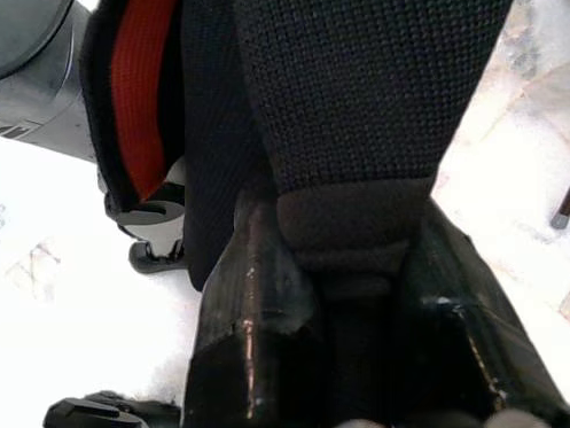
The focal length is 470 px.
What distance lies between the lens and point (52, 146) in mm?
296

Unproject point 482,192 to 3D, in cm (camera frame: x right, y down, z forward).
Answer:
(35.2, -4.0, 81.2)

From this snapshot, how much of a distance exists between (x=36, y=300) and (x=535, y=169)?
3.007 feet

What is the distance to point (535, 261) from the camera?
766mm

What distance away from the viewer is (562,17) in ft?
3.12

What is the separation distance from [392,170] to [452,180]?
0.81 m

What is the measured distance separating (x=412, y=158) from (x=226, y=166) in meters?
0.05

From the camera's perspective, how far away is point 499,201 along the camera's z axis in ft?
2.64

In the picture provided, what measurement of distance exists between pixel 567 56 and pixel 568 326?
54.4cm

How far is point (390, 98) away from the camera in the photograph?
0.198 feet

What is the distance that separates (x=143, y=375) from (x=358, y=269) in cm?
76.9

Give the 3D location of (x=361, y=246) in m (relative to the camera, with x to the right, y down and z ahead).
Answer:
(0.011, 0.004, 0.064)

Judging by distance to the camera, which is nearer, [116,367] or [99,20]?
[99,20]

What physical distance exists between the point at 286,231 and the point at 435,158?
0.02 m

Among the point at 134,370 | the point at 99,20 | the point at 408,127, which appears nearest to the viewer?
the point at 408,127

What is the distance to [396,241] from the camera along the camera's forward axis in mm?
64

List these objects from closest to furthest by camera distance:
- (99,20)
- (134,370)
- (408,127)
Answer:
(408,127) → (99,20) → (134,370)

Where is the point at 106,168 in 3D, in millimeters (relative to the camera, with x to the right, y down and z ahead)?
(-47, -12, 122)

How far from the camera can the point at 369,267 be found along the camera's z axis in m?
0.06

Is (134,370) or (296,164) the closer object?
(296,164)

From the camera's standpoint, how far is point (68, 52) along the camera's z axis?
0.24 meters

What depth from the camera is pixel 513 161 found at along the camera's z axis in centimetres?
83.2

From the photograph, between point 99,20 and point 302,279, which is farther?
point 99,20
